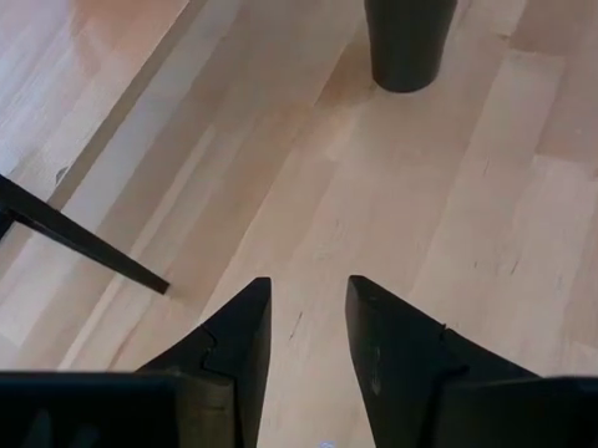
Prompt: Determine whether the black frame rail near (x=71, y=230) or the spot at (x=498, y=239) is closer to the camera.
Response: The black frame rail near (x=71, y=230)

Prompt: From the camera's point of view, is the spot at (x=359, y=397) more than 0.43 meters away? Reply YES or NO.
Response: NO

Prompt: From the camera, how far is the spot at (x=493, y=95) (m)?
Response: 0.360 meters

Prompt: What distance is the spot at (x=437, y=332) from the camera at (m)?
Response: 0.074 meters

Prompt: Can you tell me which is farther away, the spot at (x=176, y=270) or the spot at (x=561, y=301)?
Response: The spot at (x=176, y=270)

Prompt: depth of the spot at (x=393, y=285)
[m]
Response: 0.308 meters

